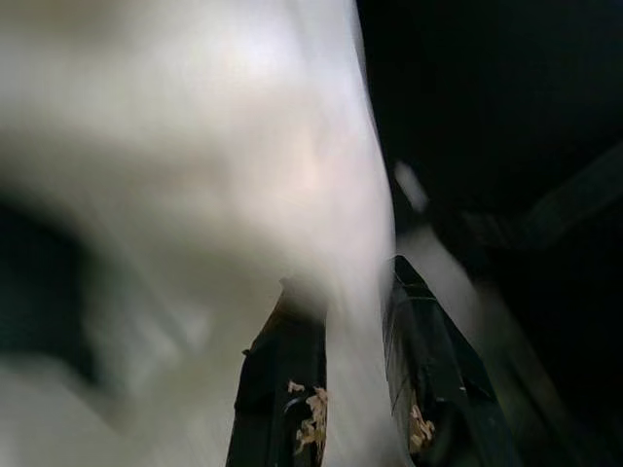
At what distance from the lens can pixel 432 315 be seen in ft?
0.254

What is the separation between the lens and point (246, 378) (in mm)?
70

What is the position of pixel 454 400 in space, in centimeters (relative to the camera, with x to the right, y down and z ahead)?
(2.3, 2.8, 6.3)

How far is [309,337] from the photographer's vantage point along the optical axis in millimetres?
78

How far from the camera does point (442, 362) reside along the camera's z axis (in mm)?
69

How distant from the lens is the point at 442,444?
0.061 m

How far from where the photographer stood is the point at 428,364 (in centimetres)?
6.9

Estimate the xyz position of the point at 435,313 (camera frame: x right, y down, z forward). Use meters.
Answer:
(0.024, 0.017, 0.078)

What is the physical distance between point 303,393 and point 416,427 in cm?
1.9

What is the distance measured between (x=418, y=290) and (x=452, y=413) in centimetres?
2.9

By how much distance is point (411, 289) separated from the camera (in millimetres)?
86

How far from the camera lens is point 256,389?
6.7 cm

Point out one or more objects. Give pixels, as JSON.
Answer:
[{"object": "blanket", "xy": [243, 146]}]
